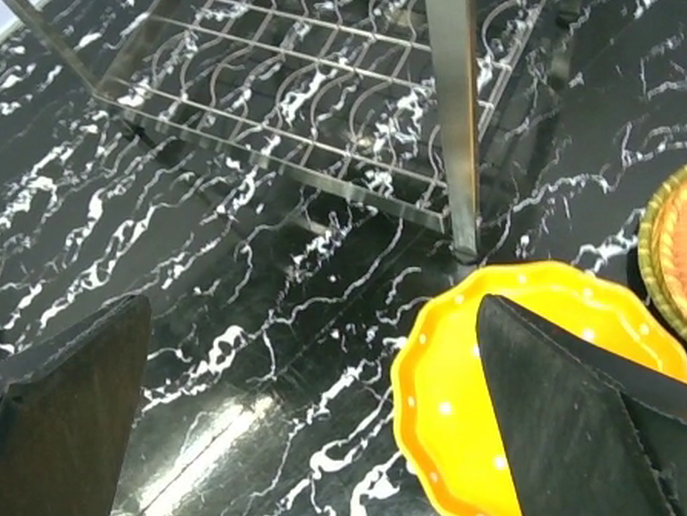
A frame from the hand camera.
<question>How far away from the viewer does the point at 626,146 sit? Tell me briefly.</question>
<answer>Around 0.508 m.</answer>
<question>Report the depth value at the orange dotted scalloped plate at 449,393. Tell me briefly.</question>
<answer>I'd say 0.445 m.</answer>
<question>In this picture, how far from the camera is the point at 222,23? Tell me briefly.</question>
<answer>0.663 m, roughly.</answer>
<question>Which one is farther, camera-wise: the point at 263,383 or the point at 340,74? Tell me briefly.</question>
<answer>The point at 340,74.</answer>
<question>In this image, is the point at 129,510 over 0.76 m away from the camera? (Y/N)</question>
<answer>N</answer>
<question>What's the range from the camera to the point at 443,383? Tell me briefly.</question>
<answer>Somewhere near 0.449 m.</answer>
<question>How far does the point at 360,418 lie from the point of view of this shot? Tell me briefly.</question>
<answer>The point at 360,418 sits about 0.474 m away.</answer>
